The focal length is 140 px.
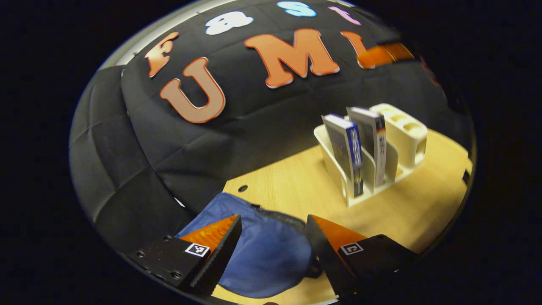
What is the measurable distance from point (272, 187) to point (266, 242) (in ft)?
1.078

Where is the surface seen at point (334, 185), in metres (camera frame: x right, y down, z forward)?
(0.236, 0.125, 0.448)

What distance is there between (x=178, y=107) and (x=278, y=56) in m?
0.533

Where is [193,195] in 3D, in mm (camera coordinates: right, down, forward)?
(-491, 295, 732)

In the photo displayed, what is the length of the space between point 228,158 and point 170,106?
468mm

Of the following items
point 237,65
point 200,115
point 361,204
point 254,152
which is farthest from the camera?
point 254,152

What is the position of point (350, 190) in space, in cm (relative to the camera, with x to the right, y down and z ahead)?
(24.9, 12.5, 35.2)

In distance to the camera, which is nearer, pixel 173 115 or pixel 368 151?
pixel 368 151

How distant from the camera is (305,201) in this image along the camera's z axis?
0.437 meters

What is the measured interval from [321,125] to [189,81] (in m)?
0.689

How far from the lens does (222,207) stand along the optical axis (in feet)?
1.364

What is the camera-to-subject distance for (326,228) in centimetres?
10.1

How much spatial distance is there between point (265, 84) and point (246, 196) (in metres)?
0.574

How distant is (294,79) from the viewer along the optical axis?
493 mm

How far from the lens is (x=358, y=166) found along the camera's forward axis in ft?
0.944

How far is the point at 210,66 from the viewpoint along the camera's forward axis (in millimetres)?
423

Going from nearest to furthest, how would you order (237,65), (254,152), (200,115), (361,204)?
(361,204) < (237,65) < (200,115) < (254,152)

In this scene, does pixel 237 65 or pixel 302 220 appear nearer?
pixel 302 220

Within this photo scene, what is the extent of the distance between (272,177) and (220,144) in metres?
0.329

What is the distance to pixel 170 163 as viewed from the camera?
616mm

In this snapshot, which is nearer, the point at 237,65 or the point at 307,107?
the point at 237,65

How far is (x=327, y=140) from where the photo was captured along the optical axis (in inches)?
18.53

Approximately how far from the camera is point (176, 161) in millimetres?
628
